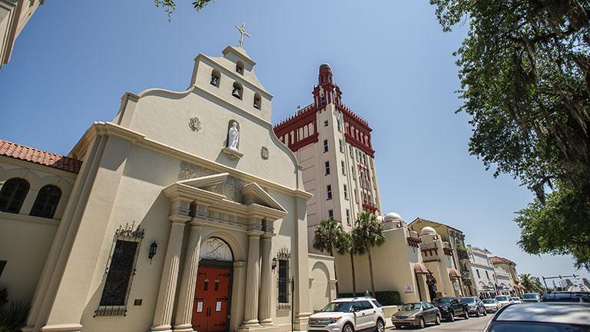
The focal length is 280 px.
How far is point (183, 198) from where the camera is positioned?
12.4 meters

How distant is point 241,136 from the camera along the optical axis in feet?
55.2

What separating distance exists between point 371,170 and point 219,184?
30.9 m

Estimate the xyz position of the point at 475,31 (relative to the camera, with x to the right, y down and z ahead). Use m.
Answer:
(7.58, -5.62, 11.78)

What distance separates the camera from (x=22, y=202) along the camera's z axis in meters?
10.3

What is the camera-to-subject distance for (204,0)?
648 centimetres

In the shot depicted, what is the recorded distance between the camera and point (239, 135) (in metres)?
16.7

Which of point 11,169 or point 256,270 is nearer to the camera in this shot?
point 11,169

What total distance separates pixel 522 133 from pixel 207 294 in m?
16.0

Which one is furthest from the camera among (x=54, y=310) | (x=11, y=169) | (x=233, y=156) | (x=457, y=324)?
(x=457, y=324)

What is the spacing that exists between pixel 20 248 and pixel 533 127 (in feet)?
67.0

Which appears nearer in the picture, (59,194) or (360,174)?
(59,194)

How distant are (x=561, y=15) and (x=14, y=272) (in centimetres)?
2009

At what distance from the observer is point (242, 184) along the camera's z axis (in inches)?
613

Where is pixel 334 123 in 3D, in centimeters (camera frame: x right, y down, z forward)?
(530, -571, 3762)

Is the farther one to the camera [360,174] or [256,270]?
[360,174]

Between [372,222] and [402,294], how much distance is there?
7406mm

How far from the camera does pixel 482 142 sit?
15.2 m

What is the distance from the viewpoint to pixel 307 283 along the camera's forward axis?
16.5 meters

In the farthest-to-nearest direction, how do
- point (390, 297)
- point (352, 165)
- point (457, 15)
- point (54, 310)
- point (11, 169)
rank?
point (352, 165)
point (390, 297)
point (457, 15)
point (11, 169)
point (54, 310)

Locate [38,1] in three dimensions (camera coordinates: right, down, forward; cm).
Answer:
(-932, -595, 1020)

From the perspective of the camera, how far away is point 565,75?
12547 millimetres

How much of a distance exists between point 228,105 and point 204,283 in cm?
974
